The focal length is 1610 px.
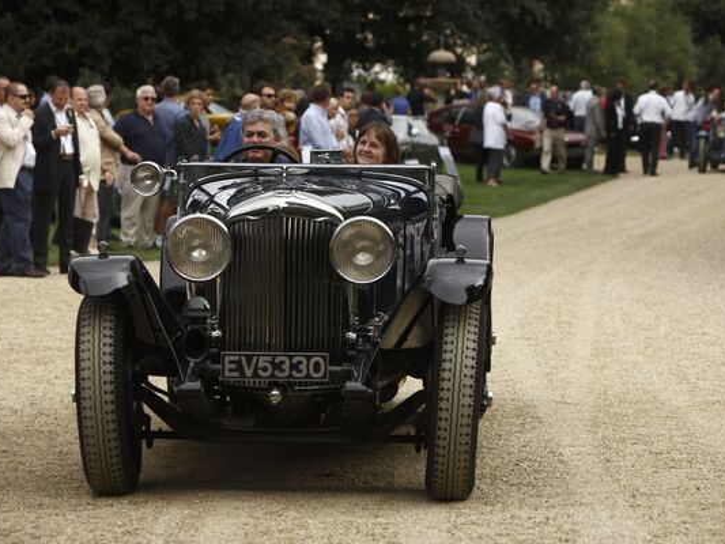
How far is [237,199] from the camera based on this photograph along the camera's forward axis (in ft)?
24.1

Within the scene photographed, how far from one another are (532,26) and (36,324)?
138 feet

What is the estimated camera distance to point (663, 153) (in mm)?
39728

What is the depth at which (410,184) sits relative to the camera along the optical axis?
26.4 feet

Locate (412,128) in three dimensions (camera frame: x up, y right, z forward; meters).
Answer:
(2.55, 0.89, 28.61)

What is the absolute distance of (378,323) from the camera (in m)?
7.29

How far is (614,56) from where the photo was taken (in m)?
61.9

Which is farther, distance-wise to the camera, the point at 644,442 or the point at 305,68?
the point at 305,68

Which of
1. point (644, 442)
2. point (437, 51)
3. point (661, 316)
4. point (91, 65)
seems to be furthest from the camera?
point (437, 51)

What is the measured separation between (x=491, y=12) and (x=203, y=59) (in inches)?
607

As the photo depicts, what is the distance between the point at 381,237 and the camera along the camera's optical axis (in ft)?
22.8

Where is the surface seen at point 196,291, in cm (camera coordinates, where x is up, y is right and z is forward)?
(-9, -77, 745)

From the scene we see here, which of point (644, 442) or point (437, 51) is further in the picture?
point (437, 51)

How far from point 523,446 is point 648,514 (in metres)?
1.60

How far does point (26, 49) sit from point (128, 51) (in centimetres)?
233

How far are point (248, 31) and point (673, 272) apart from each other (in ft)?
79.4

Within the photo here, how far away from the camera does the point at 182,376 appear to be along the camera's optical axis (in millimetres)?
7147

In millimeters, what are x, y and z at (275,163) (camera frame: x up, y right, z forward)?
(545, -439, 8119)

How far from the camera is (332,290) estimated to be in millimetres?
7032

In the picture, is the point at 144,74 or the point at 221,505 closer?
the point at 221,505

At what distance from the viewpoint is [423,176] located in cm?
808

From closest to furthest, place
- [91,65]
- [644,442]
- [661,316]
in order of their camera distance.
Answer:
[644,442]
[661,316]
[91,65]

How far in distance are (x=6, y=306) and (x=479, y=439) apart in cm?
642
